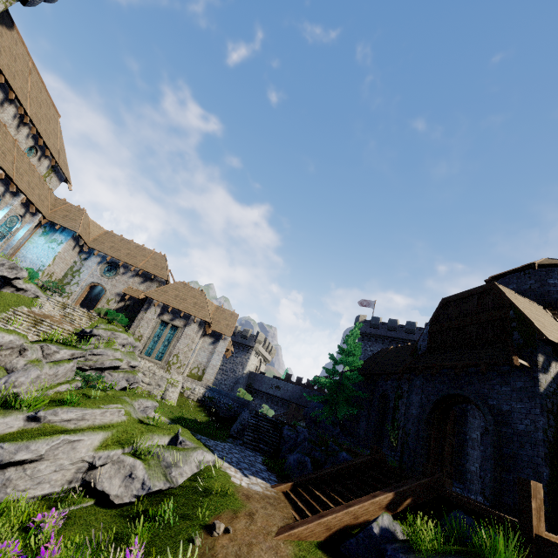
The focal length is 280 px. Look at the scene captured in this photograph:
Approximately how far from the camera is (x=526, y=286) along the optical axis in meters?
15.2

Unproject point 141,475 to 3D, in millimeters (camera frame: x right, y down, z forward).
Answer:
(-4153, 5946, 8438)

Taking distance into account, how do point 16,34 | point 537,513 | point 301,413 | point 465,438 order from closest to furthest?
point 537,513 → point 465,438 → point 16,34 → point 301,413

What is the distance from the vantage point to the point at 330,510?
819cm

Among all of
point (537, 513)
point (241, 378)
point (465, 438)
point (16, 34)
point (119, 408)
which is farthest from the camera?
point (241, 378)

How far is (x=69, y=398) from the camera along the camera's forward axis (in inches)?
357

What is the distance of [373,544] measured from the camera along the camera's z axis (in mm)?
7055

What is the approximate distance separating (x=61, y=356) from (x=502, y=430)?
17745 millimetres

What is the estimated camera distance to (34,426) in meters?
8.23

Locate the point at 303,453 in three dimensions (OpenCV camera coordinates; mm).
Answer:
(1167, 8209, 13102)

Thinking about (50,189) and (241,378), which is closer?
(50,189)

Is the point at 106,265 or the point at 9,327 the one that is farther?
the point at 106,265

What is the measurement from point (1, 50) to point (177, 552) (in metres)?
32.4

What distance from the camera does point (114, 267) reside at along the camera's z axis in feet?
98.5

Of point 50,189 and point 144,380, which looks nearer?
point 144,380

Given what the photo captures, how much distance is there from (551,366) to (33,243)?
1441 inches

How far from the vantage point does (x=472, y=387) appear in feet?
39.2

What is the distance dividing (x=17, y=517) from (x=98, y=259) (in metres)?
27.1

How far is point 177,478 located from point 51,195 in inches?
1215

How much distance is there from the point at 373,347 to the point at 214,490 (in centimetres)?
3770

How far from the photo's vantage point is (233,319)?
3259 cm

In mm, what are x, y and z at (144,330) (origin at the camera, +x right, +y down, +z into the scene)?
(-12440, 4791, 25766)

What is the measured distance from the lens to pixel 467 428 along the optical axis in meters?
14.5
